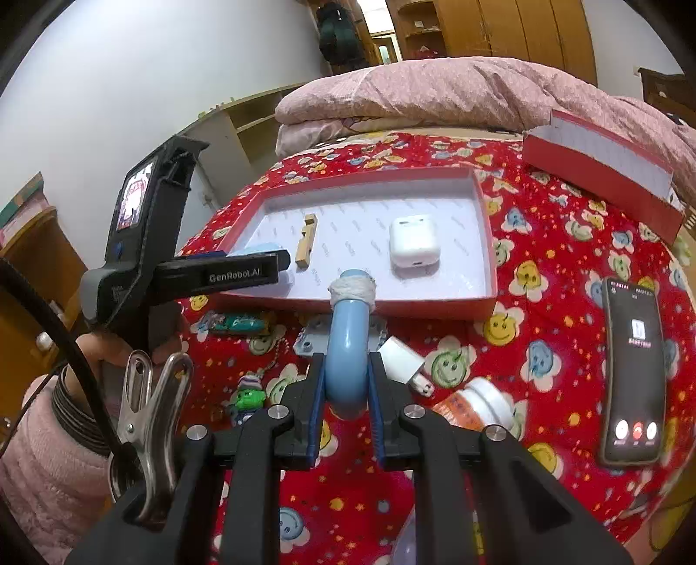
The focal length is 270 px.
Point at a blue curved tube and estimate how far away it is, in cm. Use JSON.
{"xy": [346, 352], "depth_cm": 11.1}
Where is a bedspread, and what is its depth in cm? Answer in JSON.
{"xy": [557, 240], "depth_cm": 20.1}
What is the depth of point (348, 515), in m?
0.128
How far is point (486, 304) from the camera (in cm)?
16.3
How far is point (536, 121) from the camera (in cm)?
43.3
